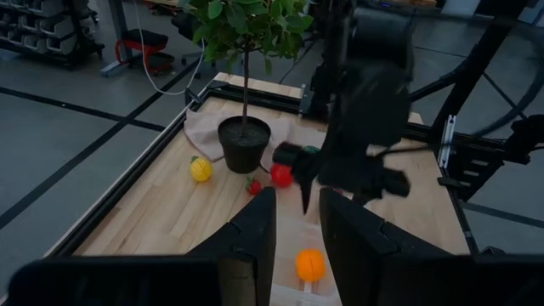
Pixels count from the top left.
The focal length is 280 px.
the potted plant near (246, 25) horizontal offset from tool tip	left by 5.1 centimeters
vertical fingertip jog to the potted plant near (246, 25) in wrist frame	up by 9.7 centimeters
measured depth of the potted plant near (246, 25)	40.7 centimeters
